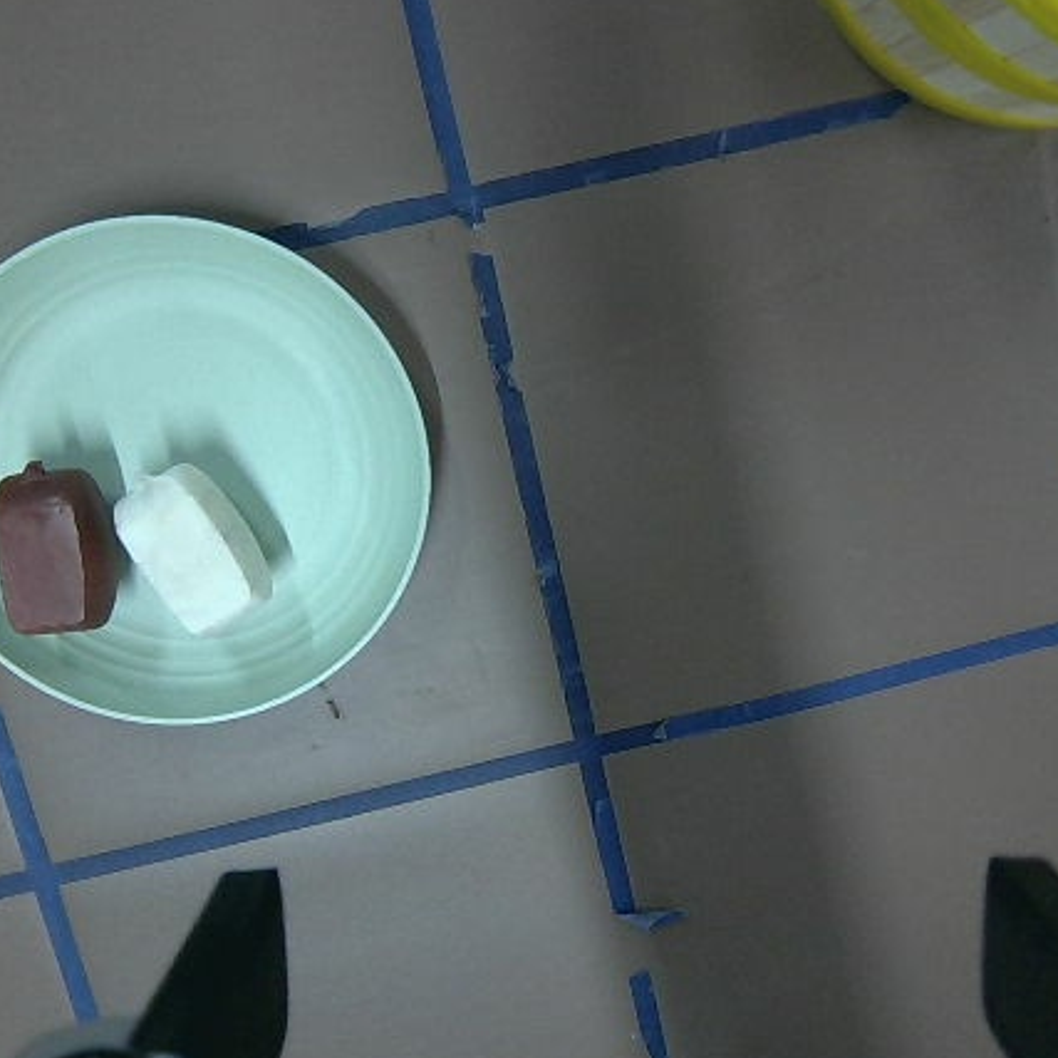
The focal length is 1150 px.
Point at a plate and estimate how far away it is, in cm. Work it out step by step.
Position in the image: (162, 333)
Endpoints: (166, 216), (166, 724)
Size in the image = 724 - 216 = 508 px
Actual size: about 19.8 cm
Distance = focal length * actual size / size in the image = 1150 * 19.8 / 508 = 44.8 cm
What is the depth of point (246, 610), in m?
0.44
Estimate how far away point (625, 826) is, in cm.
50.9
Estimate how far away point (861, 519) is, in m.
0.49
